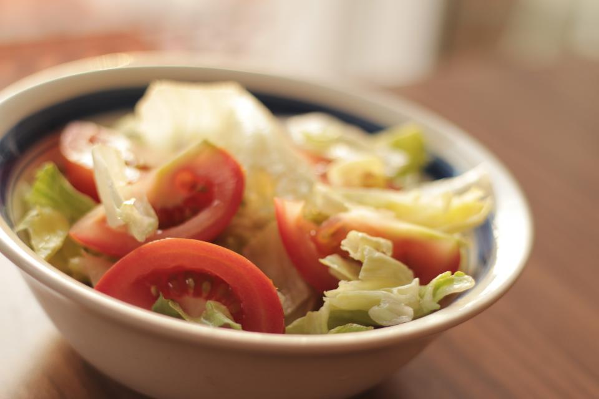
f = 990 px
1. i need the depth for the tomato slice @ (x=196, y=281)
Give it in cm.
Approximately 31.4 cm.
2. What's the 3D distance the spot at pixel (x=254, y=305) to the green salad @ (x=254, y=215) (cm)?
I'd say 5.7 cm.
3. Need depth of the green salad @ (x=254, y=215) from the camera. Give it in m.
Roughly 0.358 m from the viewpoint.
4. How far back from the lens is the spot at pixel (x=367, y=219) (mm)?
Roughly 348 mm.
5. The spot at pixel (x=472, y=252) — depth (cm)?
37.4 cm, roughly.
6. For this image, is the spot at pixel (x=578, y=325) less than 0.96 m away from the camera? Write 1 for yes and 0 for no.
1
